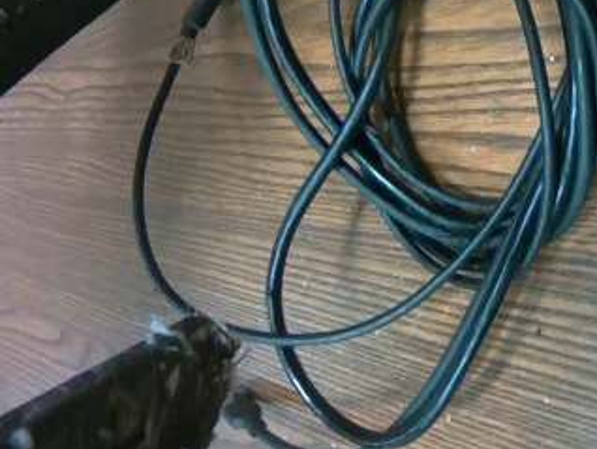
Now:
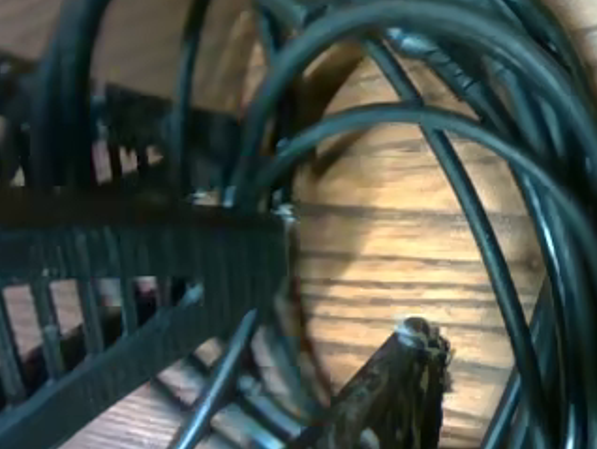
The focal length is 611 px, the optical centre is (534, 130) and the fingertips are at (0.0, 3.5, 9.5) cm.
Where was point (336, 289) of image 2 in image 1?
[422, 92]
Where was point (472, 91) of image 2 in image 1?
out of view
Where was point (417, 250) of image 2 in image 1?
[476, 58]
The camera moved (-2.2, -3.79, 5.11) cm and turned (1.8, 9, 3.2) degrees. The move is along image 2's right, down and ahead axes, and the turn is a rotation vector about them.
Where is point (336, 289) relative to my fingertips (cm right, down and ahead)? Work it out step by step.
Same point in image 1: (422, 92)
Lens distortion: small
With the camera's turn undone = (422, 92) rotated by (-1.8, -9, -3.2) degrees = (318, 119)
Shift in y = 119 - 289 = -170 px
Pixels from centre = 119 - 130 = -11 px
Depth = (focal length · move down - pixels from centre · move ahead) / shift = (611 · (-3.79) - (-11) · 5.11) / (-170) = (-2315.69 - (-56.21)) / (-170) = -2259.48 / (-170) = 13.3 cm
Right of the camera = (x - centre x) · depth / focal length = (336 - 534) · 13.3 / 611 = -4.3 cm
Down from the camera = (y - centre y) · depth / focal length = (289 - 130) · 13.3 / 611 = 3.5 cm
Offset = (right, down, depth) - fingertips = (-4.3, 3.5, 13.3) - (0.0, 3.5, 9.5) = (-4.3, 0.0, 3.8) cm
Between the fingers? no
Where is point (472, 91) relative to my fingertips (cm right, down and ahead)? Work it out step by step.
Same point in image 1: out of view, so can't triangulate
Depth ≈ 10.3 cm
Right of the camera = (x - centre x) · depth / focal length = (472 - 534) · 10.3 / 611 = -1.0 cm
Down from the camera = (y - centre y) · depth / focal length = (91 - 130) · 10.3 / 611 = -0.7 cm
Offset = (right, down, depth) - fingertips = (-1.0, -0.7, 10.3) - (0.0, 3.5, 9.5) = (-1.0, -4.2, 0.8) cm
Between the fingers? no
